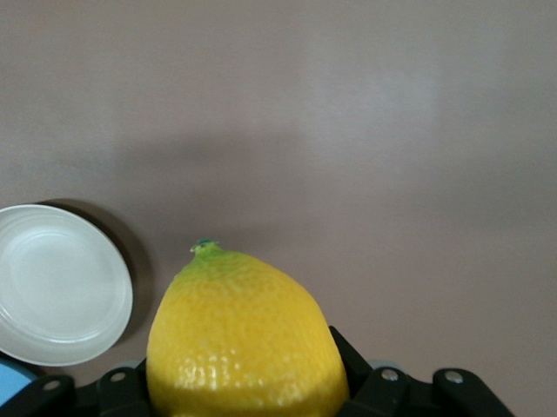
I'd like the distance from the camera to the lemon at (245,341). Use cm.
9.4cm or so.
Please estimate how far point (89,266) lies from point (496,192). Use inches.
Roughly 18.3in in a straight line.
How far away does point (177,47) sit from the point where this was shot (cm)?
The camera is 33.9cm from point (177,47).
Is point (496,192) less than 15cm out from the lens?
No
